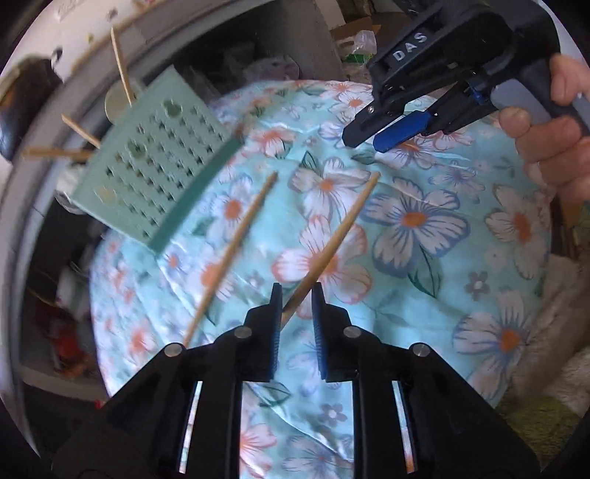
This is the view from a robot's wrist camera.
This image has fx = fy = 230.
Range to the mint star-punched holder @ (155, 177) (mm)?

211 mm.

How far is it from the mint star-punched holder @ (155, 177) over to the point at (316, 190) (mm)?

178 mm.

Find the real distance, not the image one, between the point at (326, 142) and the point at (201, 340). Answer in mm.

214 mm.

closer to camera: the point at (326, 142) or the point at (201, 340)?

The point at (201, 340).

Going by depth from the camera, is the point at (167, 279) the nearer one relative to the point at (355, 182)?

Nope.

Depth of the point at (159, 242) from the viewer (mm)?

242 mm.

